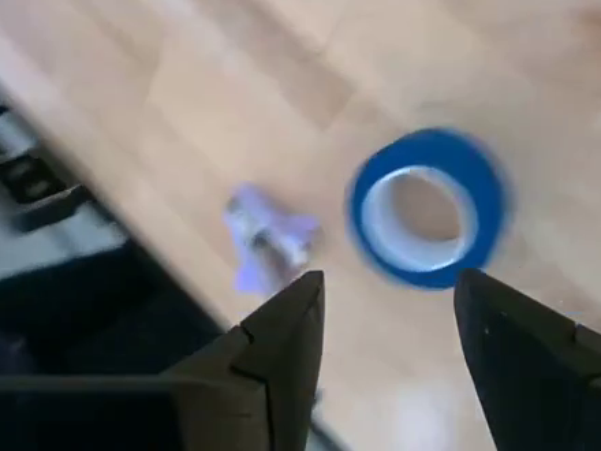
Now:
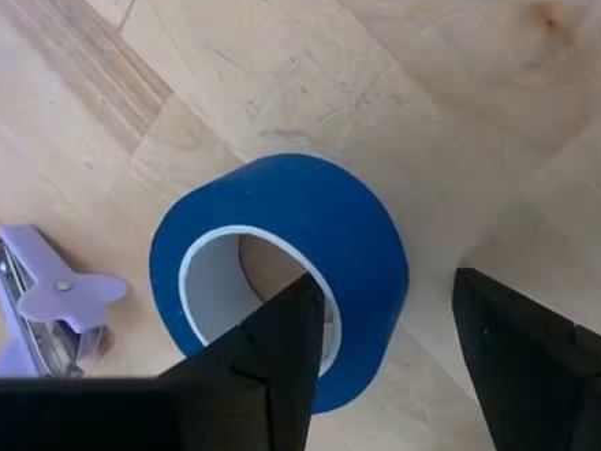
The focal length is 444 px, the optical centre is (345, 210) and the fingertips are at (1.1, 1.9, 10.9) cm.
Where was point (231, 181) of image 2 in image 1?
[398, 145]
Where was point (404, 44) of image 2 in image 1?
[505, 45]
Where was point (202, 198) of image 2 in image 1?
[380, 158]
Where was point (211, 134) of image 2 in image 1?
[381, 112]
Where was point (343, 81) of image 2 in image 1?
[467, 70]
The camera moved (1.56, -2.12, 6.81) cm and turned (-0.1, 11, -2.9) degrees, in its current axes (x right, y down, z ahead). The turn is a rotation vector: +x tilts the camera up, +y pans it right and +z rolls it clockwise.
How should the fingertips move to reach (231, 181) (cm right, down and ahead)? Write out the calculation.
Match in image 1: (398, 145)
Lens distortion: small
With the camera's turn undone = (398, 145) rotated by (0.1, -11, 2.9) degrees = (316, 145)
Disparity in x = 316 - 231 = 85 px
Pixels from centre = 316 - 345 = -29 px
Depth = (focal length · move right - pixels from centre · move ahead) / disparity = (444 · 1.56 - (-29) · 6.81) / 85 = (692.64 - (-197.49)) / 85 = 890.13 / 85 = 10.5 cm
Right of the camera = (x - centre x) · depth / focal length = (231 - 345) · 10.5 / 444 = -2.7 cm
Down from the camera = (y - centre y) · depth / focal length = (181 - 210) · 10.5 / 444 = -0.7 cm
From the fingertips = (right, down, depth) - fingertips = (-2.7, -0.7, 10.5) - (1.1, 1.9, 10.9) = (-3.8, -2.6, -0.4) cm
Between the fingers? no
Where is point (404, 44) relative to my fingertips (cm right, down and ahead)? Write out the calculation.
Match in image 1: (505, 45)
Lens distortion: small
With the camera's turn undone = (505, 45) rotated by (0.1, -11, 2.9) degrees = (422, 58)
Disparity in x = 422 - 404 = 18 px
Pixels from centre = 422 - 345 = 77 px
Depth = (focal length · move right - pixels from centre · move ahead) / disparity = (444 · 1.56 - 77 · 6.81) / 18 = (692.64 - 524.37) / 18 = 168.27 / 18 = 9.3 cm
Right of the camera = (x - centre x) · depth / focal length = (404 - 345) · 9.3 / 444 = 1.2 cm
Down from the camera = (y - centre y) · depth / focal length = (44 - 210) · 9.3 / 444 = -3.5 cm
From the fingertips = (right, down, depth) - fingertips = (1.2, -3.5, 9.3) - (1.1, 1.9, 10.9) = (0.1, -5.4, -1.6) cm
Between the fingers? no
